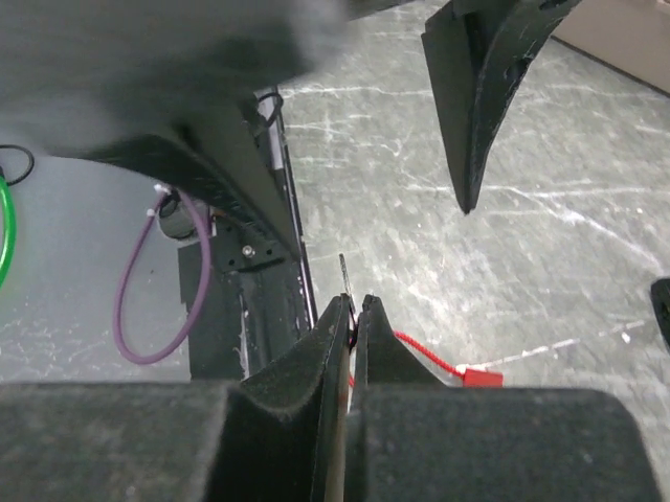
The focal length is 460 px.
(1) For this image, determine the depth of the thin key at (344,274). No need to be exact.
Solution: 45 centimetres.
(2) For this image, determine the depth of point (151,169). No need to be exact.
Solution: 13 centimetres.
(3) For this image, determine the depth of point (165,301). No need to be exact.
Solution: 48 centimetres.
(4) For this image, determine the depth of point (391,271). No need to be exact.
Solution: 44 centimetres.
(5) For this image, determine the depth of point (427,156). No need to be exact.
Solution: 49 centimetres.
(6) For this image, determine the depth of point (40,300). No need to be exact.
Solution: 51 centimetres.
